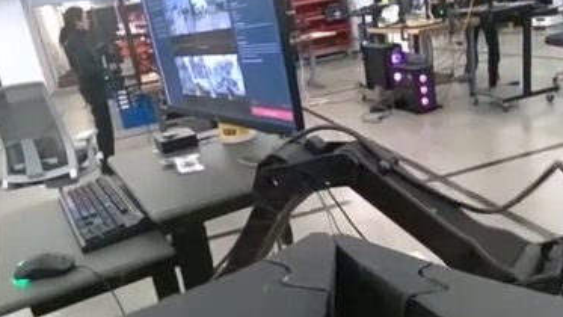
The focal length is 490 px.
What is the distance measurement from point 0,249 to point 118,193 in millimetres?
312

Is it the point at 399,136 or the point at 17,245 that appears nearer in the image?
the point at 17,245

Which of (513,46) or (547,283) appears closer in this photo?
(547,283)

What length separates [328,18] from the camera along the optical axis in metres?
5.60

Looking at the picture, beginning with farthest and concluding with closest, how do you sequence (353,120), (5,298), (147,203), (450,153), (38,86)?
(353,120) → (450,153) → (38,86) → (147,203) → (5,298)

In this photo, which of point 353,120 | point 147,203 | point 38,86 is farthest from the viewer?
point 353,120

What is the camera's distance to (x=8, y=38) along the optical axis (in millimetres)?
4973

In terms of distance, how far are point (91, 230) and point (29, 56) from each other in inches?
181.05

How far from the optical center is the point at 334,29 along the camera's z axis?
5.66 meters

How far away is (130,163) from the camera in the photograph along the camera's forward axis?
57.65 inches

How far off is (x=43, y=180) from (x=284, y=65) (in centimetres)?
297.7

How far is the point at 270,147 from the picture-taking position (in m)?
1.38

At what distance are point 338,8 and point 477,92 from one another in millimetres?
1785

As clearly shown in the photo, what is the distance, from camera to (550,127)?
4204 mm

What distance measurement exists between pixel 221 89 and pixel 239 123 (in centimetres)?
9.9

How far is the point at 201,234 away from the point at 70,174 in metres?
2.75

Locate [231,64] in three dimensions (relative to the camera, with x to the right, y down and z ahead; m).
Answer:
(-0.111, -0.211, 1.113)

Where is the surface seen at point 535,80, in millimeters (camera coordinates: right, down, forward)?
(2758, -844, 5326)

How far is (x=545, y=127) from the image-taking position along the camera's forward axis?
13.863 ft

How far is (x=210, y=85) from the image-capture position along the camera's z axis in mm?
1241

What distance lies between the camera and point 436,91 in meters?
5.67

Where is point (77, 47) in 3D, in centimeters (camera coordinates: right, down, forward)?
(-177.3, -96.4, 431.7)
